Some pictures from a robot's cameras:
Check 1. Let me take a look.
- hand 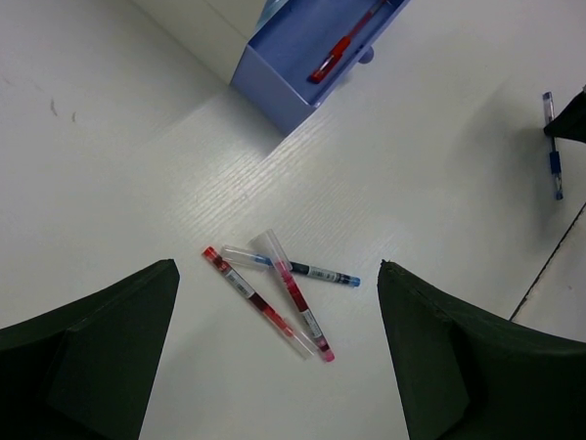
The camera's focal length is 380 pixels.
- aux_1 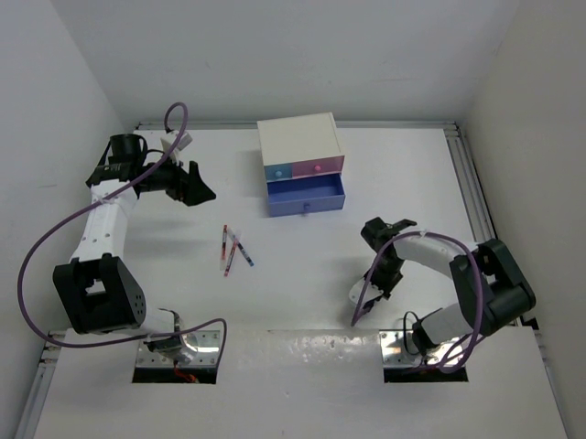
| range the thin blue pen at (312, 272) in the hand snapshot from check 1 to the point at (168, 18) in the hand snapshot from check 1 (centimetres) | 26.5 |
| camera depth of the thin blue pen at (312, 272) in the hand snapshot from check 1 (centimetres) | 37.0 |
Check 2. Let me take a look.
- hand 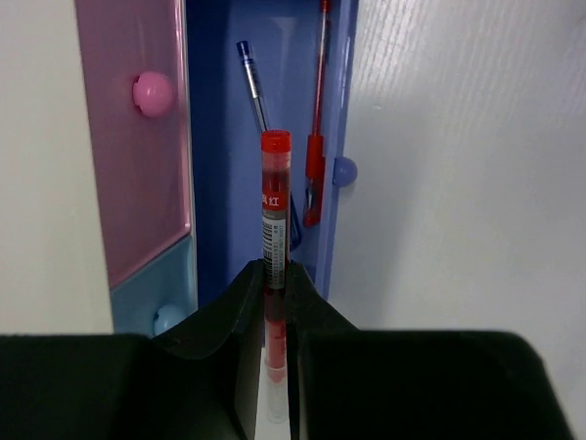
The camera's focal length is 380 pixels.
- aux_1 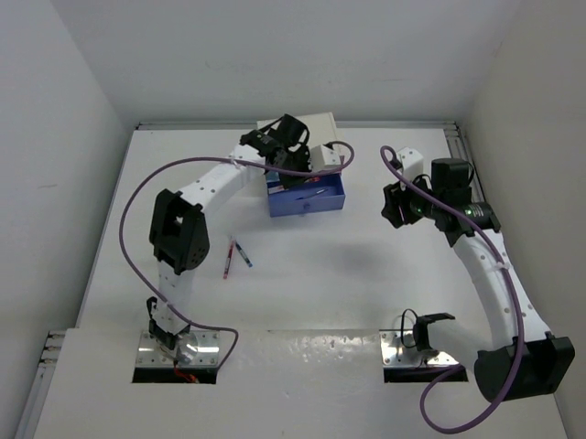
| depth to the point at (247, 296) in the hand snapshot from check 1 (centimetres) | 34.7 |
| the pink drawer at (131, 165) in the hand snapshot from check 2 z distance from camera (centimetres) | 15.6 |
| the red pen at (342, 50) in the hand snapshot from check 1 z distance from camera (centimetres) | 41.2 |
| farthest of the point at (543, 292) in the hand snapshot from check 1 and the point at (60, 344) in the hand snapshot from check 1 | point at (543, 292) in the hand snapshot from check 1 |
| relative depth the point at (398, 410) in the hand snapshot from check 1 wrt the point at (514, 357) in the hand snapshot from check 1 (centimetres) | 33.1 |
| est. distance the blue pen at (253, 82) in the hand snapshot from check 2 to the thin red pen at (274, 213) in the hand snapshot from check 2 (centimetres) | 16.3 |
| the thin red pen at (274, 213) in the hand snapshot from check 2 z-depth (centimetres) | 12.6 |
